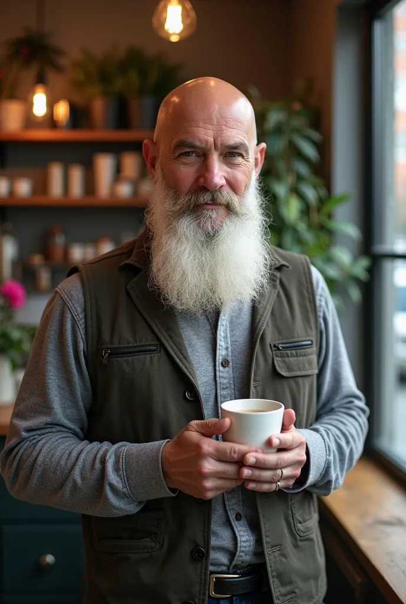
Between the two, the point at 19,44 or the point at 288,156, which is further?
the point at 19,44

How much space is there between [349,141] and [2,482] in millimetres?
1911

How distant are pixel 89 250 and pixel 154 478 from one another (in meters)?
3.01

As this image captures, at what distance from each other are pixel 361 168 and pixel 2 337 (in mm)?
1629

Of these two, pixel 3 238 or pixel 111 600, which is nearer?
pixel 111 600

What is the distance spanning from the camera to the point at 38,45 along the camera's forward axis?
400cm

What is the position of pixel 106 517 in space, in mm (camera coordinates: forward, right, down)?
(1382, -200, 446)

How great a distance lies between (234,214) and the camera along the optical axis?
1451mm

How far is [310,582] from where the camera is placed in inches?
57.6

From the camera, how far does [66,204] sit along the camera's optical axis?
3.97 metres

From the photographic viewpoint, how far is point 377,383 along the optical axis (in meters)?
2.68

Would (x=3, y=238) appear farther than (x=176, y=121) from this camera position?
Yes

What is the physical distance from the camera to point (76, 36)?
13.4ft

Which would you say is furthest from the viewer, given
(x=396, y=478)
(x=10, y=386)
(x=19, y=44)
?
(x=19, y=44)

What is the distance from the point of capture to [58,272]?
4262 millimetres

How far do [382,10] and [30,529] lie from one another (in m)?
2.35

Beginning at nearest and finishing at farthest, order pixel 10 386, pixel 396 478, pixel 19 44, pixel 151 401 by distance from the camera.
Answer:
pixel 151 401 → pixel 396 478 → pixel 10 386 → pixel 19 44

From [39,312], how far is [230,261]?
2947 mm

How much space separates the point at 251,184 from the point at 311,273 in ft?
0.87

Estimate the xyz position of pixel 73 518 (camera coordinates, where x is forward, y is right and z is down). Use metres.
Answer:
(2.47, -0.48, 0.80)

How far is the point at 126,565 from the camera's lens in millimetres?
1354

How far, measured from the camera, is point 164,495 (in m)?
1.27

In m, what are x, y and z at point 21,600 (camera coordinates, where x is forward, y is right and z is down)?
(2.47, -0.67, 1.10)
